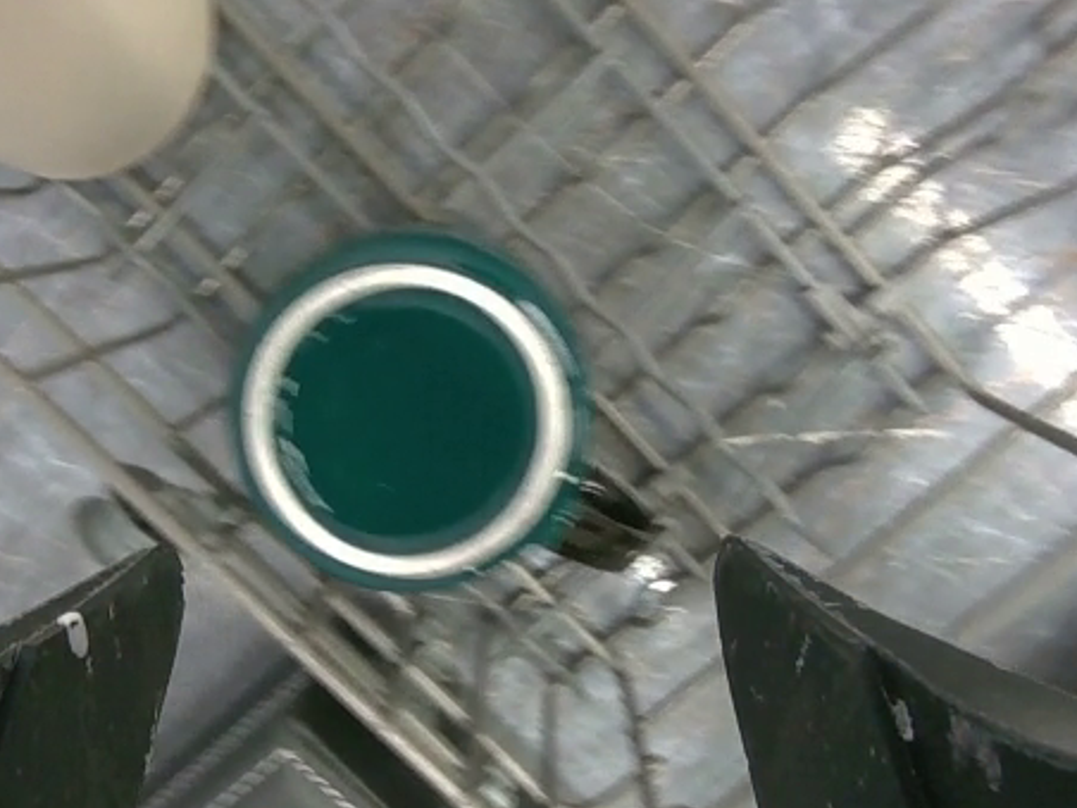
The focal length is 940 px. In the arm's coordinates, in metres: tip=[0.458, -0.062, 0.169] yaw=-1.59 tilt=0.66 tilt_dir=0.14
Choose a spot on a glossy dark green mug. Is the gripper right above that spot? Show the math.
Glossy dark green mug: pixel (413, 401)
Going straight down, the gripper lands at: (484, 464)
Gap right in the picture ≈ -0.015 m
Gap up in the picture ≈ 0.014 m
Picture right, in the arm's axes = (cos(yaw), sin(yaw)) = (cos(-1.59), sin(-1.59)) = (-0.019, -1.000)
Picture up, in the arm's axes = (-sin(yaw), cos(yaw)) = (1.000, -0.019)
Move = gap right × picture right + gap up × picture up = -0.015 × (-0.019, -1.000) + 0.014 × (1.000, -0.019) = (0.014, 0.015) m
Target = tip + move = (0.458, -0.062) + (0.014, 0.015) = (0.472, -0.047) m
Distance to move = √(0.014² + 0.015²) = 0.021 m
Lined up (within 0.02 m)? 0.021 ≥ 0.02, so no
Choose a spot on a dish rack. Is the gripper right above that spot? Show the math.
Dish rack: pixel (801, 134)
Going straight down, the gripper lands at: (484, 464)
Gap right in the picture ≈ 0.085 m
Gap up in the picture ≈ 0.078 m
Picture right, in the arm's axes = (cos(yaw), sin(yaw)) = (cos(-1.59), sin(-1.59)) = (-0.019, -1.000)
Picture up, in the arm's axes = (-sin(yaw), cos(yaw)) = (1.000, -0.019)
Move = gap right × picture right + gap up × picture up = 0.085 × (-0.019, -1.000) + 0.078 × (1.000, -0.019) = (0.076, -0.086) m
Target = tip + move = (0.458, -0.062) + (0.076, -0.086) = (0.534, -0.148) m
Distance to move = √(0.076² + (-0.086)²) = 0.115 m
Lined up (within 0.02 m)? 0.115 ≥ 0.02, so no
